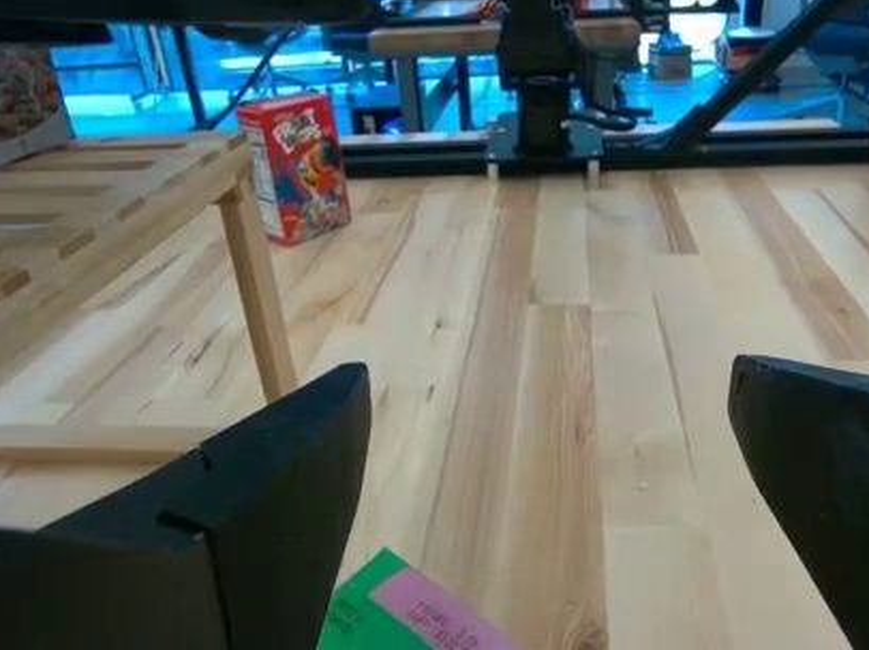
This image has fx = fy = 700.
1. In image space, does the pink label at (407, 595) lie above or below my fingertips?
below
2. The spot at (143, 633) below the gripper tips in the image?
yes
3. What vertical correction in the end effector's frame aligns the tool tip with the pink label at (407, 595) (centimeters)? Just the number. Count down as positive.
16.1
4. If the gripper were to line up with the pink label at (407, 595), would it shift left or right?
left
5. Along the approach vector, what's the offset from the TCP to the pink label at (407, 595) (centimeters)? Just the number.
11.9
